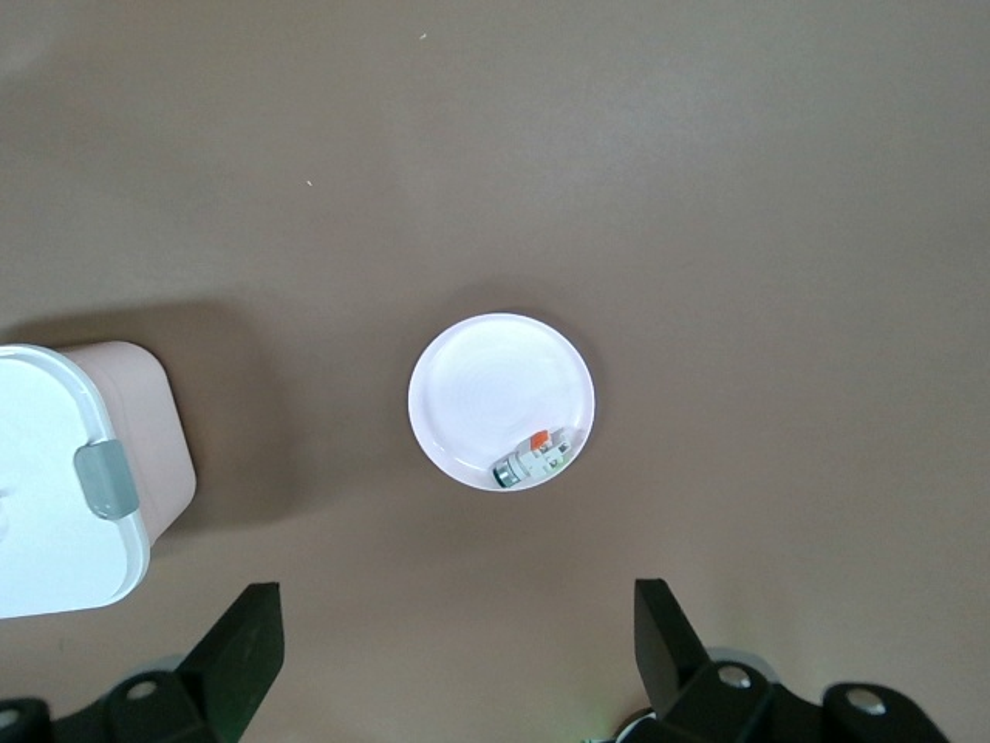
If the hand keeps moving straight where it points, how far until the fingertips are level with the grey clip? (in meters) No need to be exact.
=> 0.32
